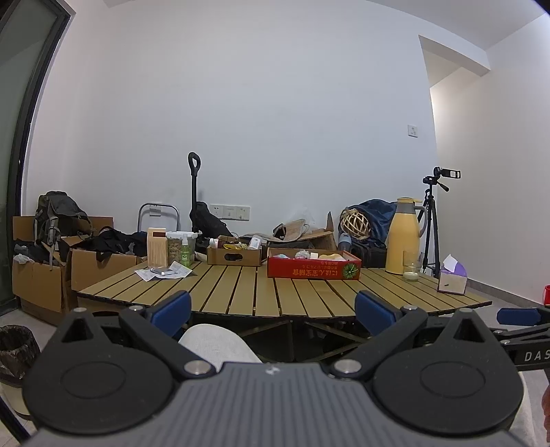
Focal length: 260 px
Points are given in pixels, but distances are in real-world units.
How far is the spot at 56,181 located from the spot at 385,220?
Looks like 2.40 m.
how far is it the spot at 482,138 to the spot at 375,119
roughly 1.55 m
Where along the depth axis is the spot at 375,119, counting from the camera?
That's 1.62 m.
